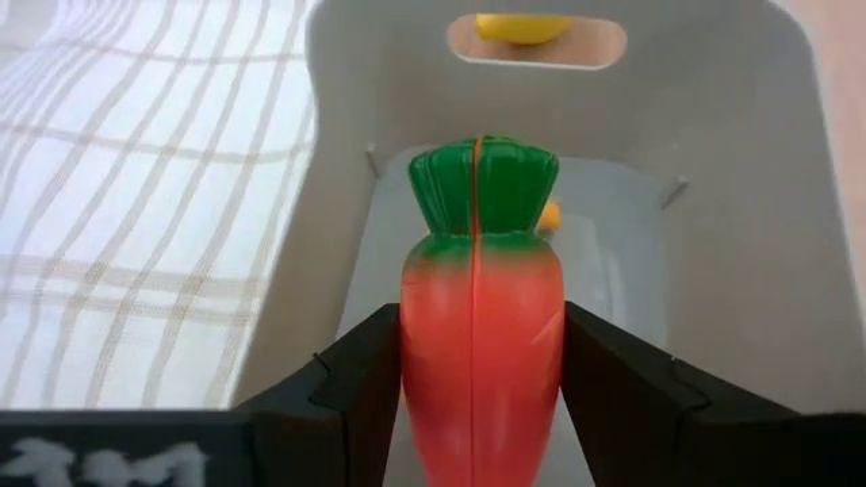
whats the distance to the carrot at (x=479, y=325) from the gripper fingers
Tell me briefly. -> The distance separating the carrot at (x=479, y=325) from the fingertips is 0.6in.
